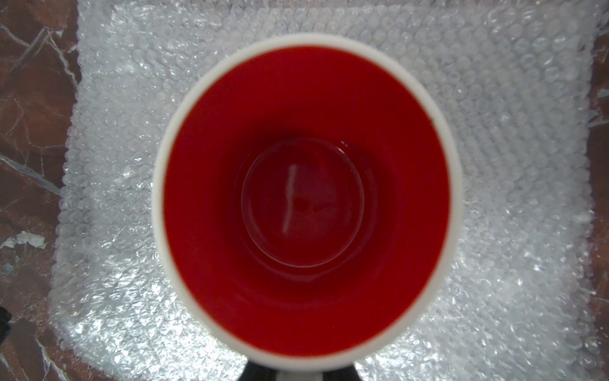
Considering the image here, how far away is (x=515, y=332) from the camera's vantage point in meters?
0.167

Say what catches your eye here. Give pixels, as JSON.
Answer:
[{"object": "white mug", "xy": [306, 197]}]

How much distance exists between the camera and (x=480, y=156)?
168 mm

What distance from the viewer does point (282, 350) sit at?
6.7 cm

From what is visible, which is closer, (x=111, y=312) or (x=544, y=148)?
(x=544, y=148)

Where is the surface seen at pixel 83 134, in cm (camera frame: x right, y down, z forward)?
(-19.7, -4.9, 19.7)

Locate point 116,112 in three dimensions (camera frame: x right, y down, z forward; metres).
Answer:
(-0.161, -0.066, 0.190)

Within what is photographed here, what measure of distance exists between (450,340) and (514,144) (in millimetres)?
152

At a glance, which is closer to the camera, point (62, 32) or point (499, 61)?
point (499, 61)

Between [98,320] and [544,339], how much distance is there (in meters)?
0.369

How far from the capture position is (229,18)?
17.6 centimetres

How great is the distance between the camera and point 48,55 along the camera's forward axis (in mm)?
204

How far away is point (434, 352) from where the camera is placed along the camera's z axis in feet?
0.556

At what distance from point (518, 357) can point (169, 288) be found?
0.283m

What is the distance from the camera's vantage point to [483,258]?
0.555 feet

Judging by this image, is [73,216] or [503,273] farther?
[73,216]

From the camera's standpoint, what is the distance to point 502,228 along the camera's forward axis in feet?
0.550

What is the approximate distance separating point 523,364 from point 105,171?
37.6cm
